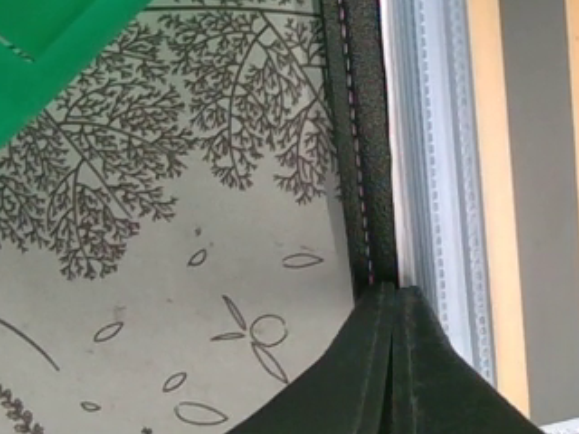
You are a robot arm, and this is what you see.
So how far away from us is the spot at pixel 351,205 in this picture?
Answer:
147 mm
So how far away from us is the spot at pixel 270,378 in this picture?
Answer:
155 mm
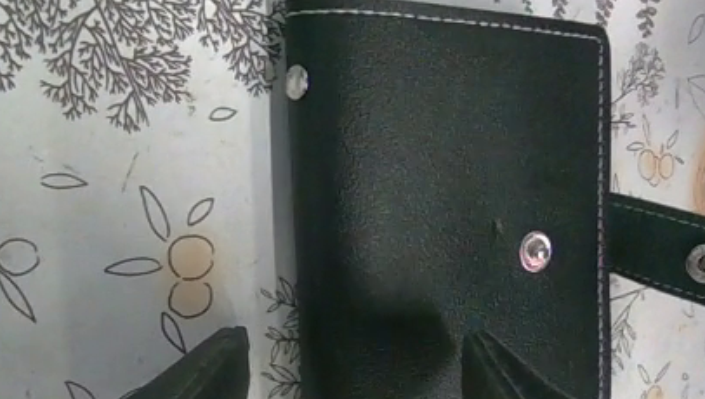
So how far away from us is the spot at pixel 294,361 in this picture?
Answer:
159 mm
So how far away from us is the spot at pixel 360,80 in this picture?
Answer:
148 mm
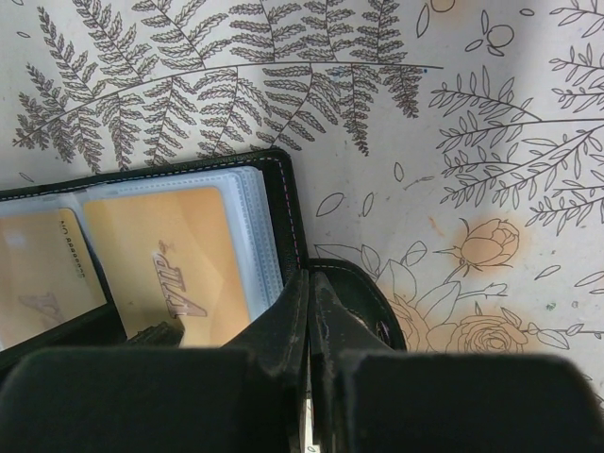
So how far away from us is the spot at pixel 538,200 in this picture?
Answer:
128 mm
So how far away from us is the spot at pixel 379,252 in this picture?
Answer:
146 mm
